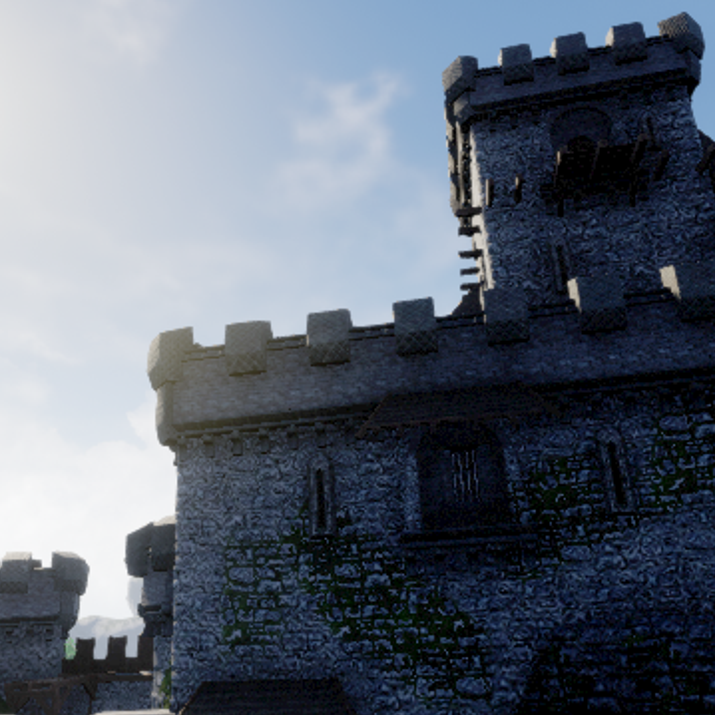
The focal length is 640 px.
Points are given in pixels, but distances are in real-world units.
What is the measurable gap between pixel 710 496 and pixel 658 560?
8.16 feet

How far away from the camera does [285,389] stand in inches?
867

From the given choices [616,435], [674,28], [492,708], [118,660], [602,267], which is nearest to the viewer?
[492,708]

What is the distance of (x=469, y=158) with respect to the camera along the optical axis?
33275mm

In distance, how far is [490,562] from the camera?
1916cm

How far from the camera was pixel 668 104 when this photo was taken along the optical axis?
30.3m

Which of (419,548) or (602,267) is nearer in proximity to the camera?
(419,548)

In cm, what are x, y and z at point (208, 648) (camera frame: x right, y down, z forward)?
(-479, 935, 1970)

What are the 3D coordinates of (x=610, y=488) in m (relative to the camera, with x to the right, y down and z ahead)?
(7.70, 4.05, 19.19)

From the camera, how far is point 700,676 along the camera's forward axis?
16.7 metres

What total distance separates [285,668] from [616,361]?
1417cm

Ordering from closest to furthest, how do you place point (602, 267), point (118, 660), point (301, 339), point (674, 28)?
1. point (301, 339)
2. point (602, 267)
3. point (674, 28)
4. point (118, 660)

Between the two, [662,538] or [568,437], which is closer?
[662,538]

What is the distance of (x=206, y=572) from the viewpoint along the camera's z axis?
811 inches

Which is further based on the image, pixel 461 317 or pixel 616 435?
pixel 461 317

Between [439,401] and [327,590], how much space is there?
7.02m

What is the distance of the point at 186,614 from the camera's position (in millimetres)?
20205

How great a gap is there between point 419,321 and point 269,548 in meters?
9.01

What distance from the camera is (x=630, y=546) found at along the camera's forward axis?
18636mm

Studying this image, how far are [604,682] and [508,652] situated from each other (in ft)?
8.73

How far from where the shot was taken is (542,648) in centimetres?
1800

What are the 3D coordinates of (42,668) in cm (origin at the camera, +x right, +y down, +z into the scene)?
(-1726, 1707, 3356)

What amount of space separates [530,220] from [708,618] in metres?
18.1
